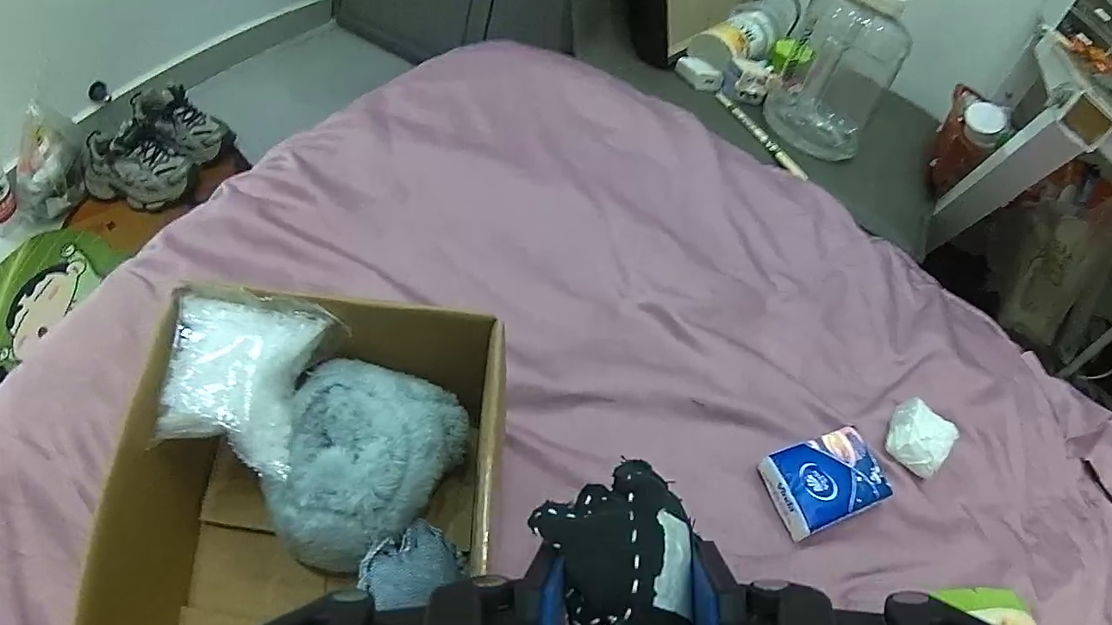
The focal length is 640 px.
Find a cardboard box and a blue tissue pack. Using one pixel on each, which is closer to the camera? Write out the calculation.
Cardboard box: pixel (121, 484), depth: about 19.1 cm
Blue tissue pack: pixel (824, 492), depth: about 35.5 cm
Depths: 19.1 < 35.5
Closer to the camera: cardboard box
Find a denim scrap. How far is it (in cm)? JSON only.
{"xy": [410, 570], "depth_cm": 24.4}
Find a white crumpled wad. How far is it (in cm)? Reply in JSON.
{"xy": [923, 436], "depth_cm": 39.2}
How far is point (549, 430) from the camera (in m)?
0.352
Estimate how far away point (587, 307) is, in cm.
40.7
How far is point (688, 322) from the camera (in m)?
0.418
